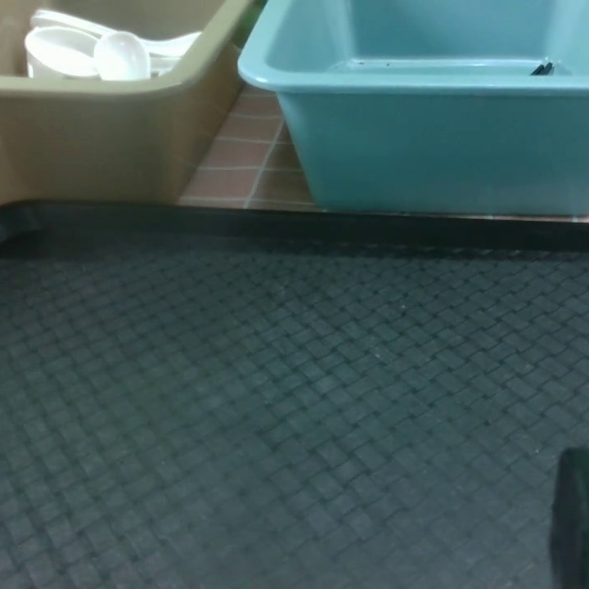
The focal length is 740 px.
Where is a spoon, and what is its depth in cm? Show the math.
Position in the image: (119, 51)
Endpoints: (92, 56), (149, 56)
Apparent span = 149 - 92 = 57 px
Real span ≈ 4.5 cm
Distance = focal length * real span / apparent span = 740 * 4.5 / 57 = 58.4 cm
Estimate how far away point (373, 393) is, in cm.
32.5
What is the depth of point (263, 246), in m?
0.414
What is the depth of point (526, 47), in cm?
62.8
